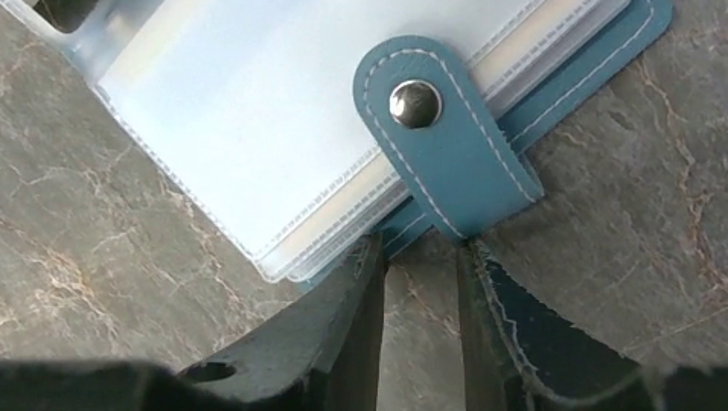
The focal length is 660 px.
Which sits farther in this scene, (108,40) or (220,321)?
(220,321)

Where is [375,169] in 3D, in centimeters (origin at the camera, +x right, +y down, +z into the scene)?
(0.3, -0.7, 13.4)

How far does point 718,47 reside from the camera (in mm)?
124

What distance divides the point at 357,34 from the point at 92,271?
99 mm

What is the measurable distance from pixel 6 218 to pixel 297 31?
10.0 centimetres

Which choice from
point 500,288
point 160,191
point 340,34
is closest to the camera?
point 500,288

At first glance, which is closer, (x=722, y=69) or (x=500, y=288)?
(x=500, y=288)

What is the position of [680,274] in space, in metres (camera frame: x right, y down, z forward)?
(0.071, 0.016, 0.143)

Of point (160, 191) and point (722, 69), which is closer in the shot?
point (722, 69)

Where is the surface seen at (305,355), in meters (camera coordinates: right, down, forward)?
(-0.007, 0.018, 0.081)

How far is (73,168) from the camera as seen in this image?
0.167 m

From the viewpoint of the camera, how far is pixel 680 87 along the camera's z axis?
12.9cm

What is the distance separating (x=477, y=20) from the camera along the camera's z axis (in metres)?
0.119

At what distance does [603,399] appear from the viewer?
41 mm

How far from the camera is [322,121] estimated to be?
5.19 inches

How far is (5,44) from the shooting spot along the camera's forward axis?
0.160m

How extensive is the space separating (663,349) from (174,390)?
14.0 centimetres

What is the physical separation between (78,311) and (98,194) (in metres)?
0.035

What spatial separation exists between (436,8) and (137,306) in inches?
4.39

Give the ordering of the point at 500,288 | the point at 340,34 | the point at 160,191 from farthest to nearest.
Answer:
the point at 160,191 > the point at 340,34 > the point at 500,288

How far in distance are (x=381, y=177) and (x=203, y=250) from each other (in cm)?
5.7

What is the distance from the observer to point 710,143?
0.131m

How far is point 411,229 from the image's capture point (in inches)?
5.82
